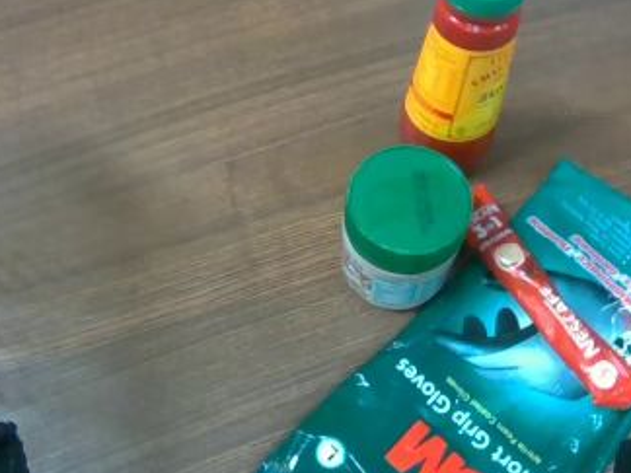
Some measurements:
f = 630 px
depth of the bottle at x=450, y=115
In m, please. Reply in plain English. The distance from the camera to the bottle at x=450, y=115 is 0.368 m.
Grasp planning: width of the green lid at x=406, y=209 (m)? Reply in plain English. To fit around the green lid at x=406, y=209, the fingers should spread 0.064 m.
How far away does the green lid at x=406, y=209 sit from the point where this was shot (m)? Reply in plain English. The z-distance from the camera to the green lid at x=406, y=209 is 0.325 m.
What is the true 3D distance from the bottle at x=450, y=115 to the green lid at x=406, y=209 (m)? Reply in plain English. Straight-line distance, the bottle at x=450, y=115 to the green lid at x=406, y=209: 0.077 m.
